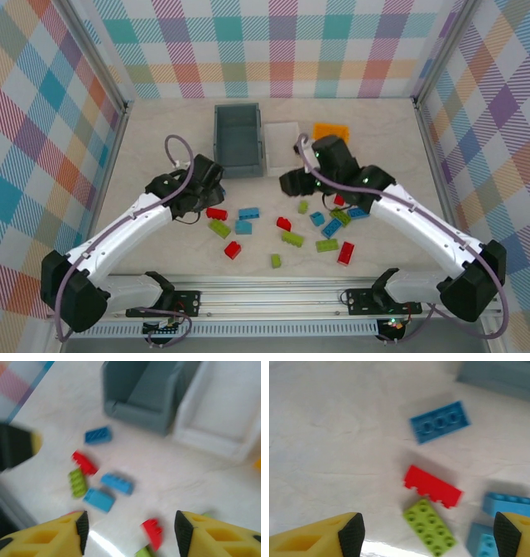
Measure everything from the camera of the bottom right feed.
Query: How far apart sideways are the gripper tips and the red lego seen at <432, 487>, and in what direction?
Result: Right: 5 mm.
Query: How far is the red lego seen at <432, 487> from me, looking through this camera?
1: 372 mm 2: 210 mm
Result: 2: 210 mm
